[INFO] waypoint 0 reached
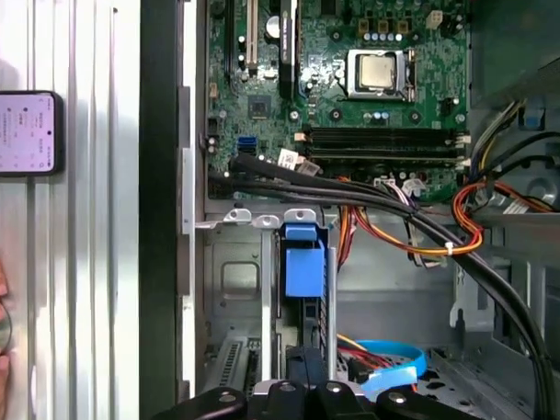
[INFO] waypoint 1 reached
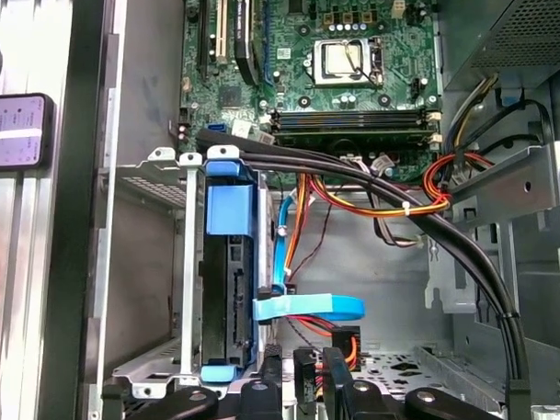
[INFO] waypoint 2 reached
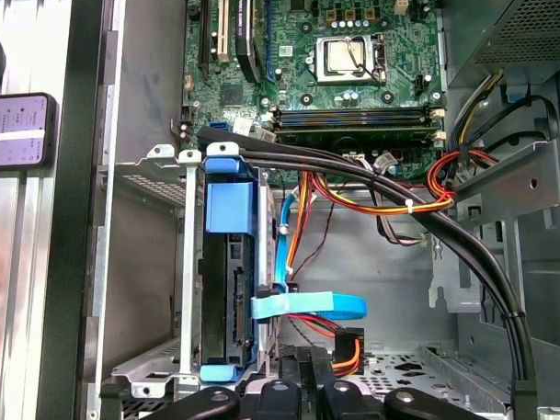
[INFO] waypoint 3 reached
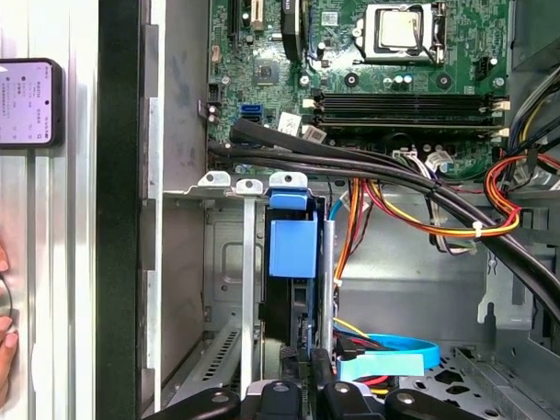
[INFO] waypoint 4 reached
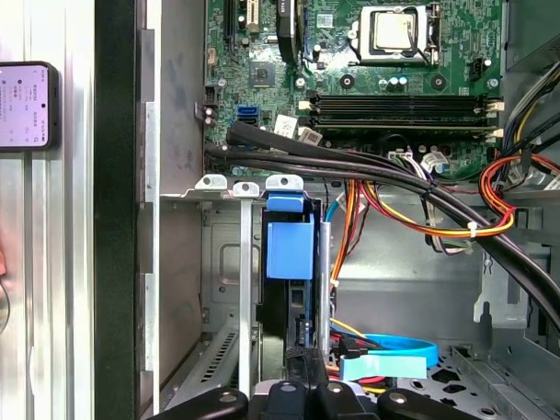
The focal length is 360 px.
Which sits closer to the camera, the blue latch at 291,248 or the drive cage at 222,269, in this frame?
the blue latch

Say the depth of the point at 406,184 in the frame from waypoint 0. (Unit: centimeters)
roughly 32.9 cm

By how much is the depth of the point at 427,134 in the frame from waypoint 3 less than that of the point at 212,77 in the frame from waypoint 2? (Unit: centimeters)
7.6 cm

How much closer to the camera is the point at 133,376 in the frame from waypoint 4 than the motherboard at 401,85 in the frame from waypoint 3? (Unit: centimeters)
14.2 cm

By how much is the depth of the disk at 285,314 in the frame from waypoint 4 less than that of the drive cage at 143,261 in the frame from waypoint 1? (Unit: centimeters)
10.7 cm

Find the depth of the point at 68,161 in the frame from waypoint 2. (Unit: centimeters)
roughly 18.3 cm

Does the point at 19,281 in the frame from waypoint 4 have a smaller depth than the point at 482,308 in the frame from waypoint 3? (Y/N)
N

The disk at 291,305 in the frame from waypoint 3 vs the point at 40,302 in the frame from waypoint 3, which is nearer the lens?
the disk at 291,305 in the frame from waypoint 3

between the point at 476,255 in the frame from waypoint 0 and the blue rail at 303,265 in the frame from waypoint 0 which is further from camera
the point at 476,255 in the frame from waypoint 0

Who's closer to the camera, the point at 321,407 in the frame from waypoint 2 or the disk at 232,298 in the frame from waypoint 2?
the point at 321,407 in the frame from waypoint 2

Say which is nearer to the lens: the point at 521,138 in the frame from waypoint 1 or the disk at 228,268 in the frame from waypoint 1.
the disk at 228,268 in the frame from waypoint 1

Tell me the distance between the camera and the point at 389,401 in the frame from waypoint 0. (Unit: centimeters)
roughly 10.2 cm

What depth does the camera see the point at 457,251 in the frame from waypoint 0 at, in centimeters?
roughly 25.4 cm

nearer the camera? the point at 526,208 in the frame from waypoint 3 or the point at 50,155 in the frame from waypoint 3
the point at 526,208 in the frame from waypoint 3

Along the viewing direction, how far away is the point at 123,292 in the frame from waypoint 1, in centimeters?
roughly 23.9 cm

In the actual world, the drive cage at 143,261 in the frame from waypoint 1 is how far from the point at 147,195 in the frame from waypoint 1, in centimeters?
roughly 5.1 cm

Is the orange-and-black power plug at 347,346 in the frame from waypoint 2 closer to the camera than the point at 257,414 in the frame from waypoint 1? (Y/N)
N

